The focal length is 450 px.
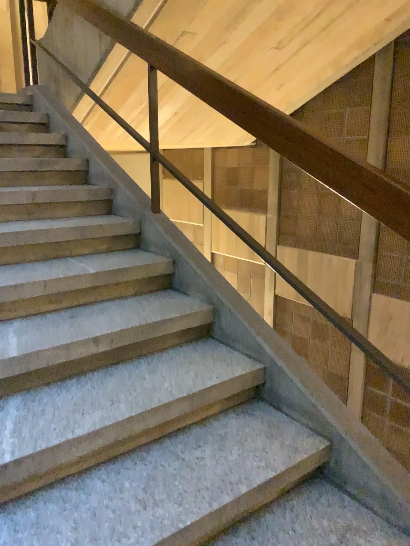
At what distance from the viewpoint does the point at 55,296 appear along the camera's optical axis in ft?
6.14

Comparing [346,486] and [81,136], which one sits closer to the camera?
[346,486]

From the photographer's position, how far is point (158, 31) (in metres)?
2.86

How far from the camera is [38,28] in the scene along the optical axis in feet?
11.3

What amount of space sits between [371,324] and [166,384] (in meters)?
3.04

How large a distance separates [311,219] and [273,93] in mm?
1347

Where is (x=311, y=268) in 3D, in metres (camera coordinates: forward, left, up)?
(4.75, -1.12, -0.02)

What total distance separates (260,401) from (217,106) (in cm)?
118

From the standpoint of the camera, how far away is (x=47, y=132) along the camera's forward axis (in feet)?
9.98

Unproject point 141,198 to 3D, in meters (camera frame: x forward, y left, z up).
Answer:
(2.43, 0.34, 0.37)

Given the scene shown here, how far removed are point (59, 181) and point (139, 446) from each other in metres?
1.79

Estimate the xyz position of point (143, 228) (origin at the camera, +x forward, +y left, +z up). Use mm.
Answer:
(2365, 317, 202)

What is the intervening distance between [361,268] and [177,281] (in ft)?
8.37

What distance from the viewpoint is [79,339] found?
5.35 ft

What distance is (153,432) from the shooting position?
1501 mm

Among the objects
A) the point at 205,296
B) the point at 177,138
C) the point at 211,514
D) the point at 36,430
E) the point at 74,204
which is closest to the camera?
the point at 211,514

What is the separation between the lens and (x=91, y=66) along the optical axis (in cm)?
310

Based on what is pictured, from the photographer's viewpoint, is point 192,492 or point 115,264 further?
point 115,264

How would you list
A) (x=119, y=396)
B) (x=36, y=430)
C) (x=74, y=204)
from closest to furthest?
(x=36, y=430) < (x=119, y=396) < (x=74, y=204)

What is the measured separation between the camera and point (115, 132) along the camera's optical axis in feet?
11.8

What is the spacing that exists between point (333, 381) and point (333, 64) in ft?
9.81

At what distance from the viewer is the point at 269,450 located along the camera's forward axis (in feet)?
4.90

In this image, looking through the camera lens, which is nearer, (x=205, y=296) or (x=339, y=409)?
(x=339, y=409)
